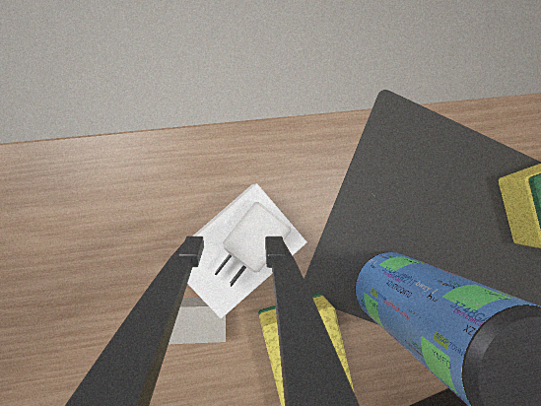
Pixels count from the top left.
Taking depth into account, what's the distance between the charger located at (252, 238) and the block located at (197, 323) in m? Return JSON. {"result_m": 0.104}
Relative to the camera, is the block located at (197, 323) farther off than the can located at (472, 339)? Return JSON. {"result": true}
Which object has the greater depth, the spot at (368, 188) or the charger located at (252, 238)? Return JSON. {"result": "spot at (368, 188)"}
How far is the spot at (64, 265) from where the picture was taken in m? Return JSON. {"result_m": 0.214}
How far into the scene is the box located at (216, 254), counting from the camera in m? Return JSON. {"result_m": 0.186}
